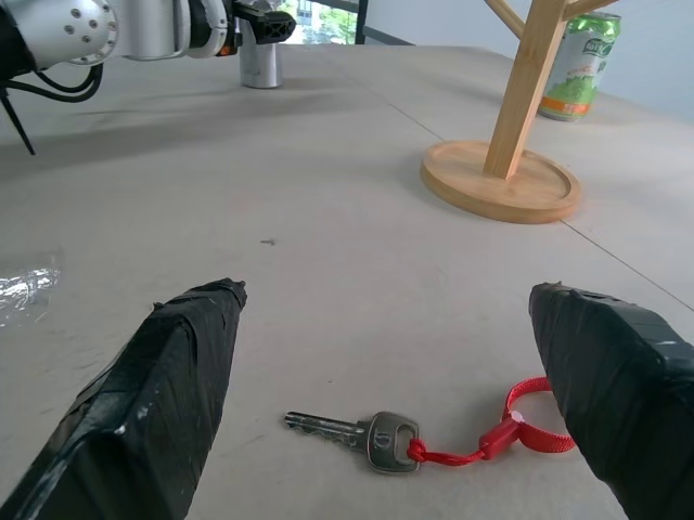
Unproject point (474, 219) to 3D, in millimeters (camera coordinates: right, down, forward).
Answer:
(96, -29, 310)

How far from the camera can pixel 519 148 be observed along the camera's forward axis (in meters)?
0.330

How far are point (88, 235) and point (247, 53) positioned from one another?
0.334 metres

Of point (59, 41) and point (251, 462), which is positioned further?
point (59, 41)

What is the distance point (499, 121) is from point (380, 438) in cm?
26.1

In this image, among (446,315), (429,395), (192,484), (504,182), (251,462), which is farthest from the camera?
(504,182)

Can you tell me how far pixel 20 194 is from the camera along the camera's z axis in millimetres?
278

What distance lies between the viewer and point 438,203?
32.5 cm

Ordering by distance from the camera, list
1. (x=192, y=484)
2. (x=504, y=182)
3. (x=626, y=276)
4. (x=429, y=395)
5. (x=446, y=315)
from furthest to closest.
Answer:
(x=504, y=182)
(x=626, y=276)
(x=446, y=315)
(x=429, y=395)
(x=192, y=484)

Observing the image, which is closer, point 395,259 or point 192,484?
point 192,484

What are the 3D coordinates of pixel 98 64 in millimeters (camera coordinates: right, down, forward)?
(-201, -162, 349)

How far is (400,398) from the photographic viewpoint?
7.05 inches

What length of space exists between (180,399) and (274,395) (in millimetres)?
114

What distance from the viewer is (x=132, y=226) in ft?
0.860

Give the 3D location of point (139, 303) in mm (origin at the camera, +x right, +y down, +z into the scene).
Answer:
(-100, 22, 210)

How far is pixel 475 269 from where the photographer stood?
260 millimetres

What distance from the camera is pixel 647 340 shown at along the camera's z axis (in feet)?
0.218

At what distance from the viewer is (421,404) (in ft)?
0.582

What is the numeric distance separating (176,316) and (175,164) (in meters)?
0.288

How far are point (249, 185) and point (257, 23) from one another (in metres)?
0.231

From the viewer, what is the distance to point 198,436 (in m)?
0.074

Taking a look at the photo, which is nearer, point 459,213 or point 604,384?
point 604,384

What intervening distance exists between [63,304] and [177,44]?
25.1 cm
